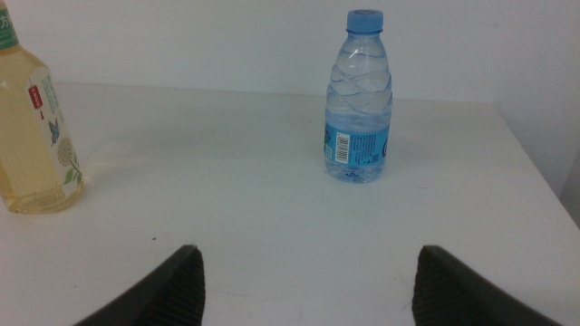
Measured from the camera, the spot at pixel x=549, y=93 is 591 millimeters away.
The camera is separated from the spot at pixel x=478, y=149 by 490 millimeters.
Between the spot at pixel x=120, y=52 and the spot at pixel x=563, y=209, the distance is 625 millimeters.
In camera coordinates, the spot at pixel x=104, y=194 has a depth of 415 millimeters.
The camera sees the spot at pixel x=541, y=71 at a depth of 577 millimeters.
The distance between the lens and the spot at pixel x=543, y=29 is 547 millimeters.
